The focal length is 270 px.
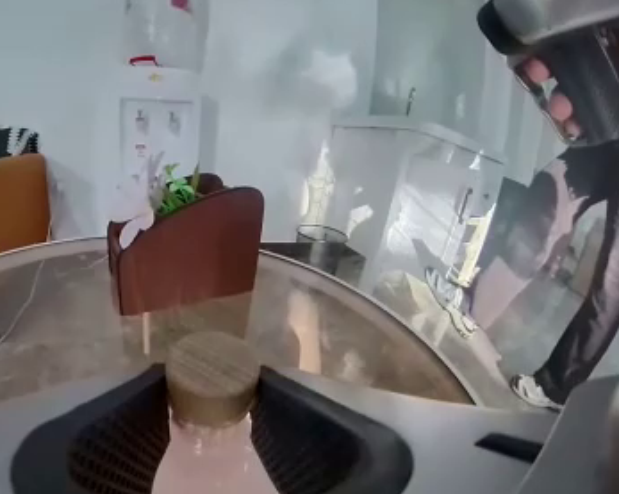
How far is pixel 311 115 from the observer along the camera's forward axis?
51.69 inches

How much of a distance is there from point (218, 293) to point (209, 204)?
10.9cm

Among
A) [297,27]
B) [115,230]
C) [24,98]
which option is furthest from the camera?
[297,27]

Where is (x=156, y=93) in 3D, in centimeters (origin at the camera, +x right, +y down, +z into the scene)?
(-45.5, -50.1, 68.0)

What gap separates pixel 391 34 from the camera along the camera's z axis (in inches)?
57.85

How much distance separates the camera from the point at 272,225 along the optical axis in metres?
1.446

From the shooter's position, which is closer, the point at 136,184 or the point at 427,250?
the point at 136,184

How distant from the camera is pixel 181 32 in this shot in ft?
2.321

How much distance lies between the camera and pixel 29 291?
0.696ft

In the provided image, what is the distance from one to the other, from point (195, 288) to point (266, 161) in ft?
3.702

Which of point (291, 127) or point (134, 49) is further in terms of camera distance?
point (291, 127)

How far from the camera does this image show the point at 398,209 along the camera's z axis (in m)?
1.168

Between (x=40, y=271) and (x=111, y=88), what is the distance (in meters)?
0.705

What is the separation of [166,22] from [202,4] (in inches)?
13.05

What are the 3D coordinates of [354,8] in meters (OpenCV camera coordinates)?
(0.338, -1.244, 1.206)

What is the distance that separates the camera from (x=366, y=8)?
123.9cm

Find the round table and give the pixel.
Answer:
(386, 337)

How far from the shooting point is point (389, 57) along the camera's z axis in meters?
1.520
